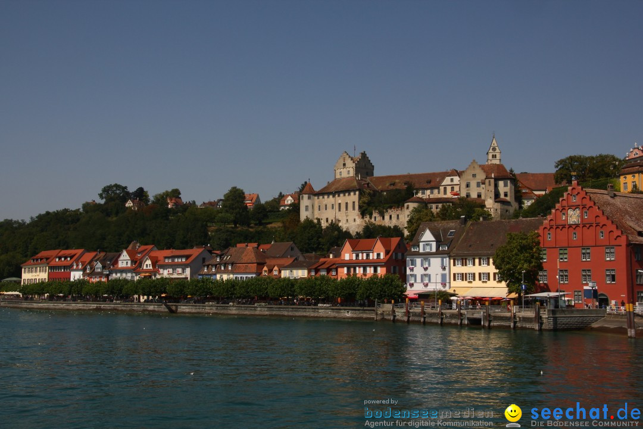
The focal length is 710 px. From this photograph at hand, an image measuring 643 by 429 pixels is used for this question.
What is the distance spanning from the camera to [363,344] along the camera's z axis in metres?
54.1

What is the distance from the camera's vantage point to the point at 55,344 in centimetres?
5788

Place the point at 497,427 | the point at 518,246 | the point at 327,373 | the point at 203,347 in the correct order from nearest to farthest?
the point at 497,427
the point at 327,373
the point at 203,347
the point at 518,246

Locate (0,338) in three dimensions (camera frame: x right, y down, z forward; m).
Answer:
(-28.81, 11.16, 63.81)

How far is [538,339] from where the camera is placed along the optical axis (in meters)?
55.6

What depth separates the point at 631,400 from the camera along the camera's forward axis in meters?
32.3

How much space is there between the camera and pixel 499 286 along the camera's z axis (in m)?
78.9

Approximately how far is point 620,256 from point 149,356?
4307 cm

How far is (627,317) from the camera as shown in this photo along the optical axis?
5734cm

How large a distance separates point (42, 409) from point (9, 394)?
480 cm

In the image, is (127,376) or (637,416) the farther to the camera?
(127,376)

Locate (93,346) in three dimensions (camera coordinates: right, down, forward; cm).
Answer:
(-1804, 1045, 5625)

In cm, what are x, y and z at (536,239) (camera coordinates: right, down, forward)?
(2186, 257, 7212)

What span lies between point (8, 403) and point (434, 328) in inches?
1663

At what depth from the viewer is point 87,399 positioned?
3462cm

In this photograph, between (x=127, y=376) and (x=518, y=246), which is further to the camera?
(x=518, y=246)

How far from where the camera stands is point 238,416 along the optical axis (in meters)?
30.6

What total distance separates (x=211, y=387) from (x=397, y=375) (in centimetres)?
1039

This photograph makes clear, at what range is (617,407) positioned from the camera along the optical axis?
31141 millimetres

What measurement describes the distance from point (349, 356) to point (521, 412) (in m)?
18.1

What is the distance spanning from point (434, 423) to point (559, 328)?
3587 centimetres

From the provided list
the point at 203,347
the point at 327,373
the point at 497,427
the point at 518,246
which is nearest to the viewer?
the point at 497,427

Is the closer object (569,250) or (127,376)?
(127,376)
